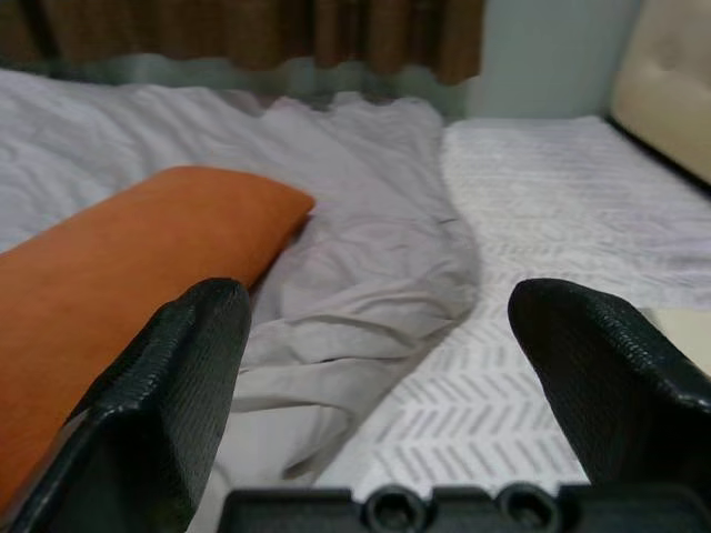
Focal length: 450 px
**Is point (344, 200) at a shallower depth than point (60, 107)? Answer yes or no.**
yes

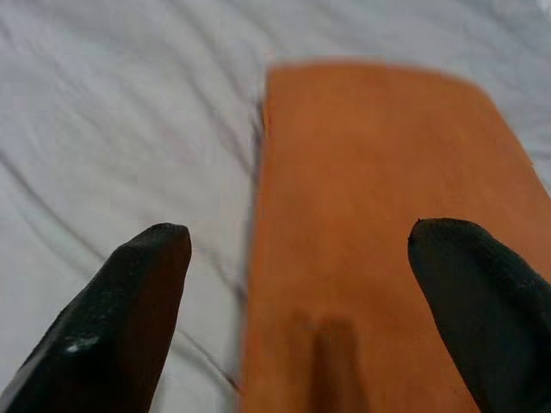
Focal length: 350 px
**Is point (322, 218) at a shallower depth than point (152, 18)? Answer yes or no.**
yes

